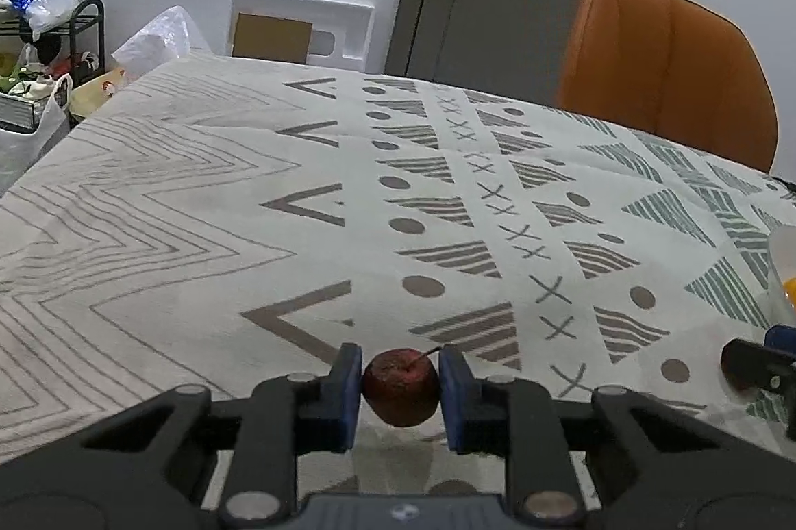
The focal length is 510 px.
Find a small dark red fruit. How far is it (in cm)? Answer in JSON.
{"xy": [401, 392], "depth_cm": 12.5}
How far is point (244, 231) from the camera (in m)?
0.235
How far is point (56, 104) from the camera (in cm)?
118.7
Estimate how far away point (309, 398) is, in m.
0.101
